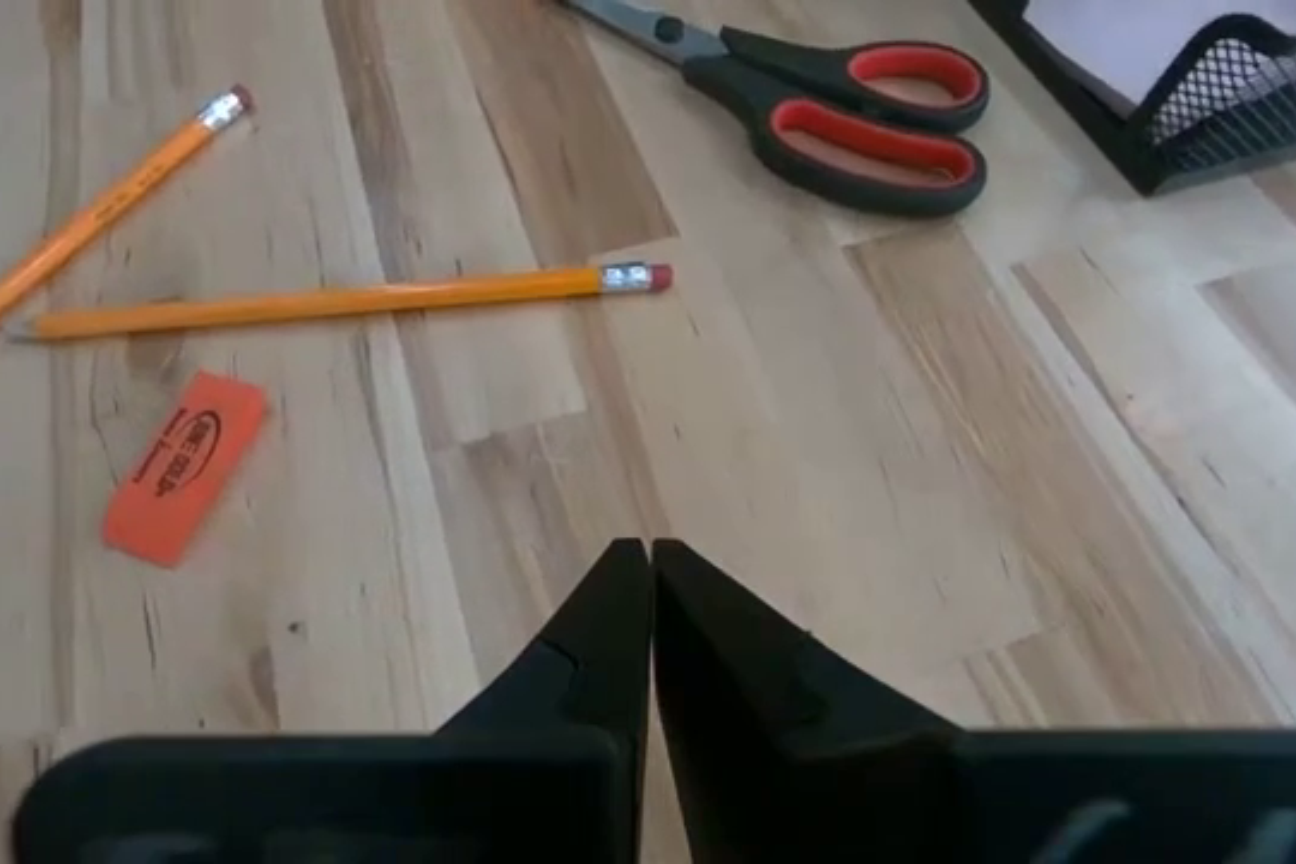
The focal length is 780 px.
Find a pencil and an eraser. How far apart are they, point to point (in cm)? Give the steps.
Pencil: at (625, 277), depth ≈ 21.6 cm
Eraser: at (166, 495), depth ≈ 19.0 cm
Difference across the image ≈ 12.8 cm
Depth difference = 21.6 − 19.0 = 2.6 cm
Total distance = √(difference across the image² + depth difference²) = √(12.8² + 2.6²) = 13.1 cm
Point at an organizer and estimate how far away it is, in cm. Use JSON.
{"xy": [1232, 116], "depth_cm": 22.1}
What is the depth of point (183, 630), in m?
0.178
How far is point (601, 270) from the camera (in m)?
0.217
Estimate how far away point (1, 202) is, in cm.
24.1
